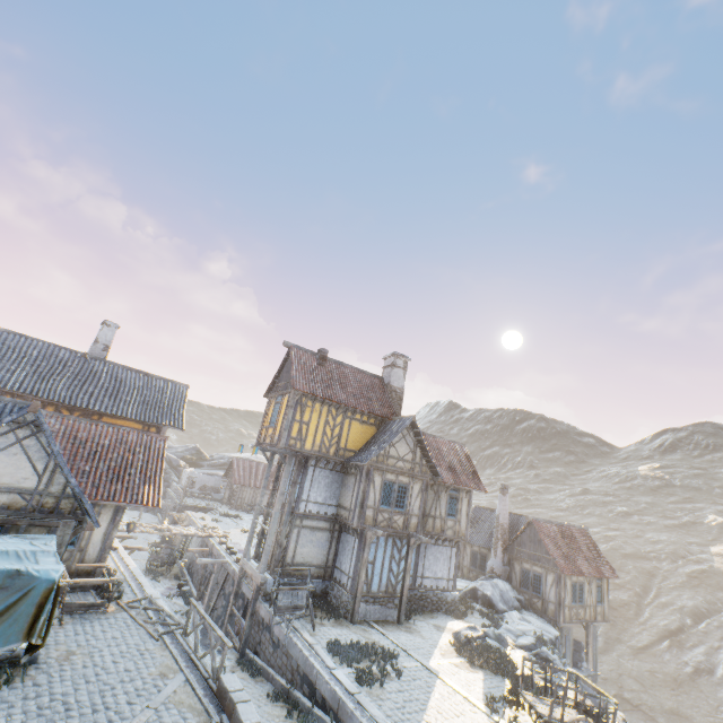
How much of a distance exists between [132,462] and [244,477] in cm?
3112

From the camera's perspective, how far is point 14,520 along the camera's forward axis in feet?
31.8

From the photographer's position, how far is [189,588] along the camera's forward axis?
2472cm

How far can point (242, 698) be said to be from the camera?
29.4ft

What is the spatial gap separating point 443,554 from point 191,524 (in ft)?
77.7

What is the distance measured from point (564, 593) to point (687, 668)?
84.1ft

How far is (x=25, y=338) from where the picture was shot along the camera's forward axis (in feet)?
63.9

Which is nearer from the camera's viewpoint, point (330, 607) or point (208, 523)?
point (330, 607)

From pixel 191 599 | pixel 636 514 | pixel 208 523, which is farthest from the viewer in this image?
pixel 636 514

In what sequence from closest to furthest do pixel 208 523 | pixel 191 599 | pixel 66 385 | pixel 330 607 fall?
pixel 191 599 < pixel 330 607 < pixel 66 385 < pixel 208 523

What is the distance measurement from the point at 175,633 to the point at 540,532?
23704mm

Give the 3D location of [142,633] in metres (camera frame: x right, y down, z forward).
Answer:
(-7.32, 9.10, 12.10)

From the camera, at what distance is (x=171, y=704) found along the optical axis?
907 cm

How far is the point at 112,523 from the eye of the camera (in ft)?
50.0

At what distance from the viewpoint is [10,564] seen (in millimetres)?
7812

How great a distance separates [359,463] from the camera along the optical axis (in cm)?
1844

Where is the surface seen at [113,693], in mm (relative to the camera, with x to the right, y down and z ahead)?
(-6211, 8305, 9055)

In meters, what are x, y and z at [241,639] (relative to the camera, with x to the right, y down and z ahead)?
(-5.54, 12.82, 16.64)

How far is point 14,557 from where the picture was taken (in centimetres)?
811

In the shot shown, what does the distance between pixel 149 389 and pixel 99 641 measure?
47.2 ft

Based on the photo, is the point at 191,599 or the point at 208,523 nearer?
the point at 191,599

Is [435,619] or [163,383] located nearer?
[435,619]

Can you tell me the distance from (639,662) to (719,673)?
6114mm
